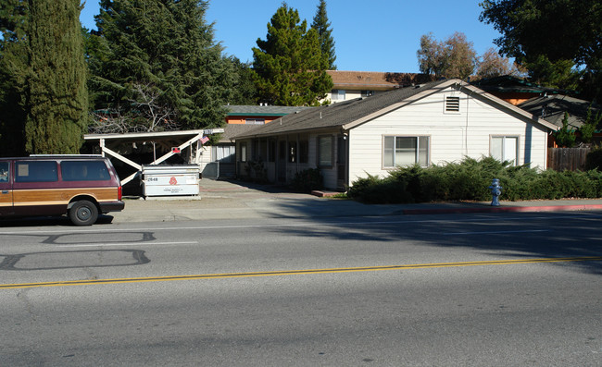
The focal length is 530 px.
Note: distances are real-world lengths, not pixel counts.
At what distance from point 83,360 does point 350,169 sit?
1724 cm

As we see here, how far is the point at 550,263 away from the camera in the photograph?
8.73m

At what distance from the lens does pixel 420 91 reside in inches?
883

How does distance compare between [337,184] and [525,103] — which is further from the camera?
[525,103]

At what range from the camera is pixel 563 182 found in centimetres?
2072

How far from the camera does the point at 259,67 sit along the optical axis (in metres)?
58.6

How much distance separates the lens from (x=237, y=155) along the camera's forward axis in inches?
1467

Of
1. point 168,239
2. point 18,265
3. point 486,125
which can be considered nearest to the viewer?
point 18,265

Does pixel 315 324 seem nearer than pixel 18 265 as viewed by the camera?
Yes

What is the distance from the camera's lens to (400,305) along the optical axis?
6395 mm

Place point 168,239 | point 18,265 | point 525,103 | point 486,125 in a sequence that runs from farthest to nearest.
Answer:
point 525,103 > point 486,125 > point 168,239 > point 18,265

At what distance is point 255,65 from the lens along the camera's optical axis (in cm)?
5938

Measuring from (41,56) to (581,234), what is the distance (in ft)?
61.4

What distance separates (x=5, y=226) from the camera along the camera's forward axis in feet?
45.8

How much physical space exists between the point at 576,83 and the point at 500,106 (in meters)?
44.5

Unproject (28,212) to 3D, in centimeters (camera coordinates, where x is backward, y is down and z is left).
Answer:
(-1334, 72, 684)

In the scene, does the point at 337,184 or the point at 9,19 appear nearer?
the point at 337,184

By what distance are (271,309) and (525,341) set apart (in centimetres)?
274

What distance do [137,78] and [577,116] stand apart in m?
27.9

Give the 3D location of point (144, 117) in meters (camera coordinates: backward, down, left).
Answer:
(-30.94, -3.82, 9.13)

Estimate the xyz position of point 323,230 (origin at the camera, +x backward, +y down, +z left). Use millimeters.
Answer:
(-13008, 1155, -555)

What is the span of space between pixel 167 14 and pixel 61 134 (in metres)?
13.2

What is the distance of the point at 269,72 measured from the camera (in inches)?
2208
